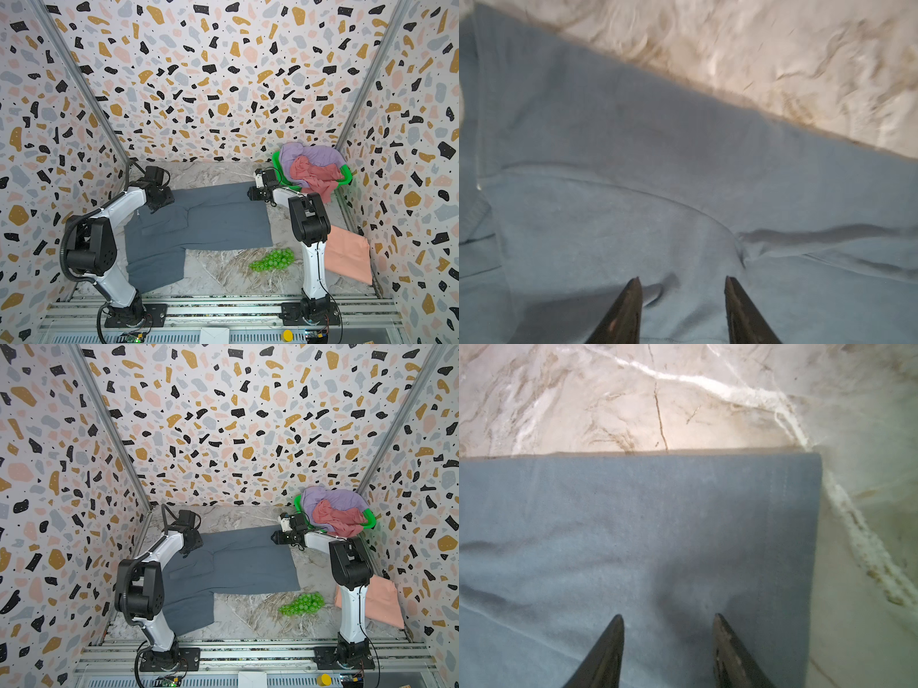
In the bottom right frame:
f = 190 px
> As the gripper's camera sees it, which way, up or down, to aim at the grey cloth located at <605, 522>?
Shift up, then it points at the grey cloth located at <605, 522>.
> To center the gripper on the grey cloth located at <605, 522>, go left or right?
For the grey cloth located at <605, 522>, it's left.
